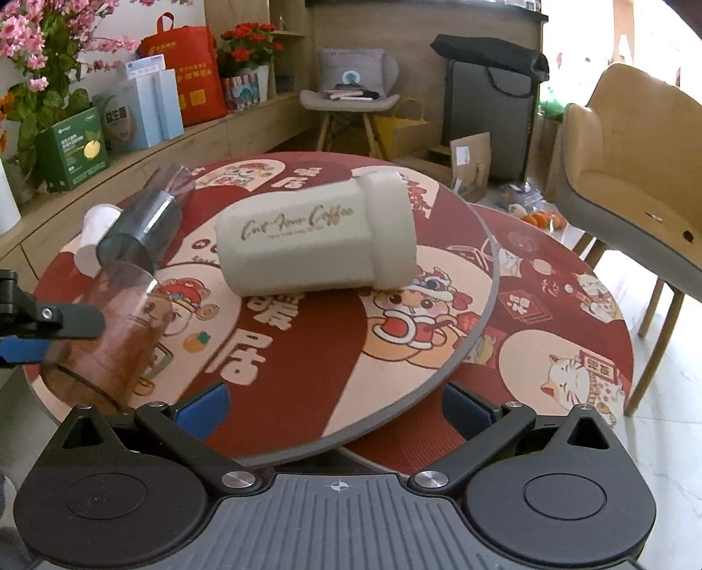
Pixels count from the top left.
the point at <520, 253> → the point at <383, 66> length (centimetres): 149.9
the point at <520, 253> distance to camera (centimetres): 40.8
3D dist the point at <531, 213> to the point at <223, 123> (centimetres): 132.0
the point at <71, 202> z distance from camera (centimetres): 56.7
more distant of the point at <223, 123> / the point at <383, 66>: point at <383, 66>
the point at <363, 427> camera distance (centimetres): 17.3
